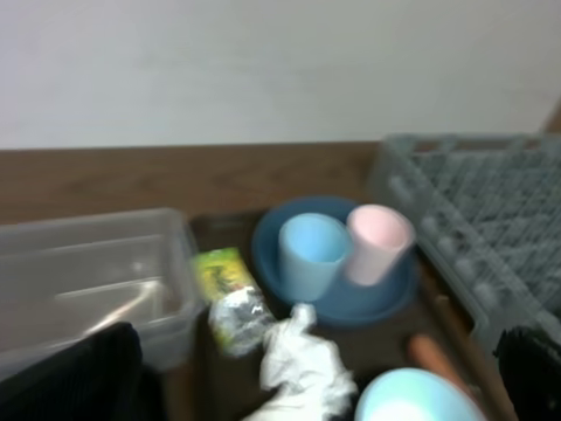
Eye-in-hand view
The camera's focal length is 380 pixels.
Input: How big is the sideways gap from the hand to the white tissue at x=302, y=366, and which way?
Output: 1.6 cm left.
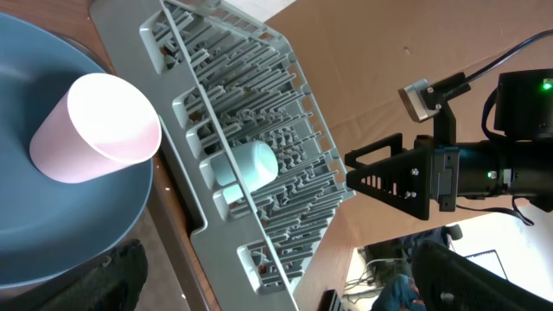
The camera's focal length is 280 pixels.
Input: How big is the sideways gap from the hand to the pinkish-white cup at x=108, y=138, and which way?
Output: 14.0 cm left.
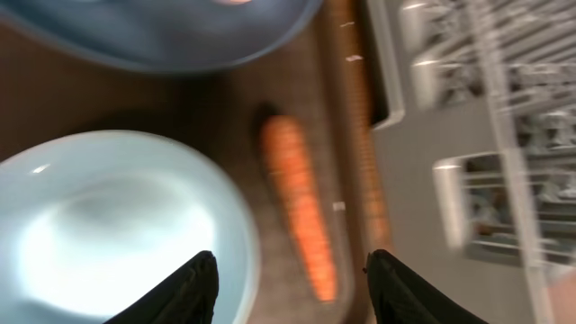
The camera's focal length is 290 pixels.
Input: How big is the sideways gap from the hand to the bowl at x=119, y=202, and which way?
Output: 9.4 cm left.
